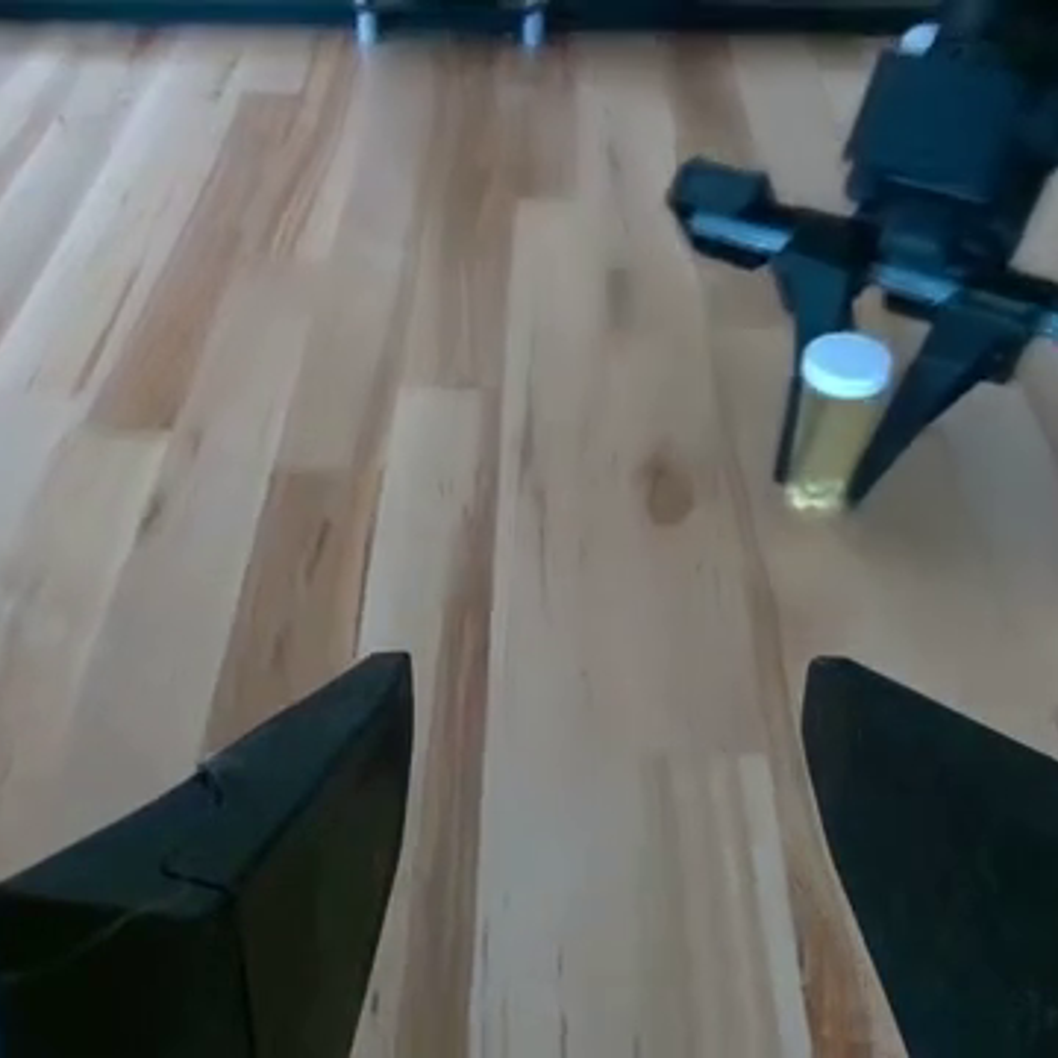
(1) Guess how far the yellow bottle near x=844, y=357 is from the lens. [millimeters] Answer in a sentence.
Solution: The distance between the lens and the yellow bottle near x=844, y=357 is 319 millimeters.
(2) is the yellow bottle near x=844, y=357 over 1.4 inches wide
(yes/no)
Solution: no
